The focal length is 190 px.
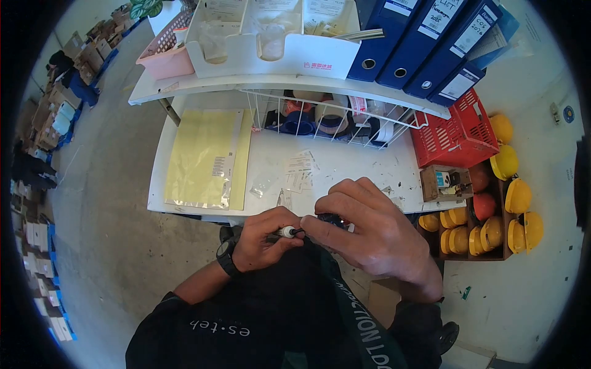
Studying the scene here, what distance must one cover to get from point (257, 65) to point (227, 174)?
301 millimetres

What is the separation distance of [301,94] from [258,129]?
16.4 centimetres

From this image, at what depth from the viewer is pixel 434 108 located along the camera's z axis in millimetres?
380

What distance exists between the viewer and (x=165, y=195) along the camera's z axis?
450mm

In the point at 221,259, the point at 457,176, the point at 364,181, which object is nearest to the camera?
the point at 364,181

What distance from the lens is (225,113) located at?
534mm

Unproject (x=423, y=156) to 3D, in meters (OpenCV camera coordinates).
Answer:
(0.431, -0.095, 0.560)

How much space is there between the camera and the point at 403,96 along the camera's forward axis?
1.206ft

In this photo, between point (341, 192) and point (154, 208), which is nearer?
point (341, 192)

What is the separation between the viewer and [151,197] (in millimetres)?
436

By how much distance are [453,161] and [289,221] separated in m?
0.541

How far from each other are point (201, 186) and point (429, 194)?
703 mm

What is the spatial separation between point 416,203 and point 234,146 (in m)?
0.606

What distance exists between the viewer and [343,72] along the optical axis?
32.7 centimetres

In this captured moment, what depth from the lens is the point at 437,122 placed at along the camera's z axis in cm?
46.4

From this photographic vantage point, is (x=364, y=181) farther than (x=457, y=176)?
No

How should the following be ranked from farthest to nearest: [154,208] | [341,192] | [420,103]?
[154,208] → [420,103] → [341,192]

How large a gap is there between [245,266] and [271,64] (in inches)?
13.89

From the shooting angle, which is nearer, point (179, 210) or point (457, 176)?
point (179, 210)

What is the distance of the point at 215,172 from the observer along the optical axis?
1.604 ft

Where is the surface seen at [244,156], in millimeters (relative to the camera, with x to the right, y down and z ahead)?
(-157, -75, 512)

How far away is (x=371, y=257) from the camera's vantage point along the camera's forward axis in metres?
0.145

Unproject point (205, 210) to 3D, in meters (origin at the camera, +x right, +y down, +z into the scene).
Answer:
(-0.255, 0.072, 0.461)
